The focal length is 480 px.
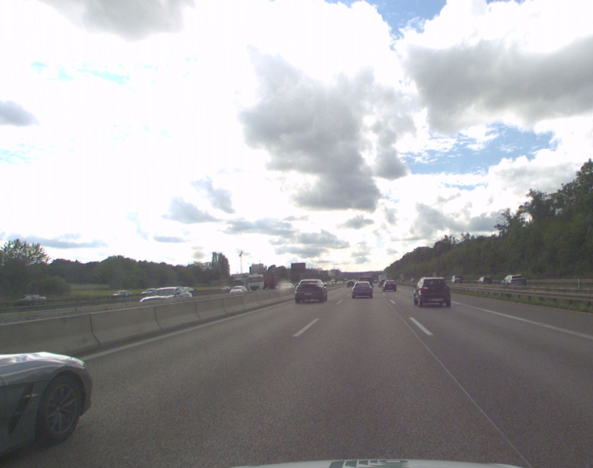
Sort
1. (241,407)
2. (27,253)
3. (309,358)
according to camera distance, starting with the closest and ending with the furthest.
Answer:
(241,407) < (309,358) < (27,253)

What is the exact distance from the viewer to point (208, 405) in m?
6.01

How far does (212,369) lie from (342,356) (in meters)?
2.52

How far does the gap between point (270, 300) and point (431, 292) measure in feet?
40.3

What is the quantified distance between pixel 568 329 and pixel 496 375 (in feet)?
24.2

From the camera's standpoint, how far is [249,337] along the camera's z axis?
13123 mm

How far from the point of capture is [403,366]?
26.3 feet

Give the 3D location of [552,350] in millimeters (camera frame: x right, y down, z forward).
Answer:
(5272, 2340, 9038)

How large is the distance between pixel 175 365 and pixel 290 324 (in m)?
7.99

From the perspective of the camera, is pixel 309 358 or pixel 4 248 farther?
pixel 4 248

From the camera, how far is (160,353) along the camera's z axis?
10919 mm

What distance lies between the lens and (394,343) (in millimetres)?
10988

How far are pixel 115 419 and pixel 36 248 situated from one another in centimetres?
7688

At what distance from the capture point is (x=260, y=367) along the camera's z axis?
336 inches

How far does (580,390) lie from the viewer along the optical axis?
225 inches

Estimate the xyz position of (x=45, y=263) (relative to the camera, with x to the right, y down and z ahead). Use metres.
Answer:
(-35.89, 4.59, 75.75)

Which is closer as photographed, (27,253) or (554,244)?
(554,244)

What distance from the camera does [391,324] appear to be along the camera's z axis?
15684mm

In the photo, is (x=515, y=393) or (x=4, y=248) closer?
(x=515, y=393)

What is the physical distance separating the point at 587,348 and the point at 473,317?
27.9 feet

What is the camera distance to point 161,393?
684cm

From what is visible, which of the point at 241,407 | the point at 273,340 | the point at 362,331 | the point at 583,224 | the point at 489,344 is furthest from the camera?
the point at 583,224

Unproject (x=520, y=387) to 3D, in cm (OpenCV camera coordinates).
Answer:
(306, 207, 605)
